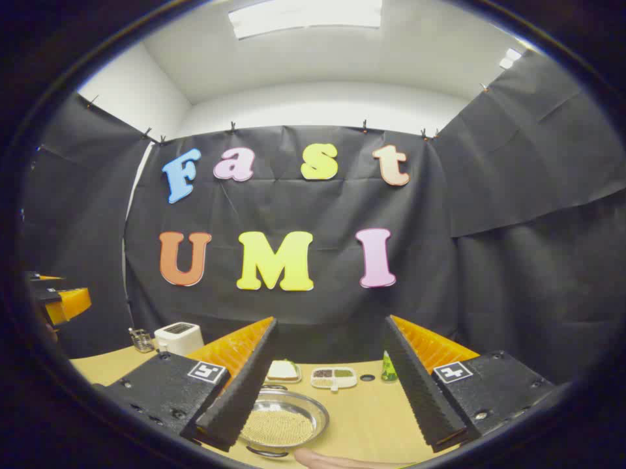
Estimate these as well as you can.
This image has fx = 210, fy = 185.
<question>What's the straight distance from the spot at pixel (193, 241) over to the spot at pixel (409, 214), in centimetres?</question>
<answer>109.3</answer>
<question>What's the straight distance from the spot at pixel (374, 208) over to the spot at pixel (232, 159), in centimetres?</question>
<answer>83.9</answer>
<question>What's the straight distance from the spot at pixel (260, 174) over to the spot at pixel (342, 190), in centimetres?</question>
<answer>45.5</answer>
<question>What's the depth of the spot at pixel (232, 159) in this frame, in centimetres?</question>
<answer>105.6</answer>
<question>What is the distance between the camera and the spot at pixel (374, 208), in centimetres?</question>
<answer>102.9</answer>
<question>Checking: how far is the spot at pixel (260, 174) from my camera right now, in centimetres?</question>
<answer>108.5</answer>
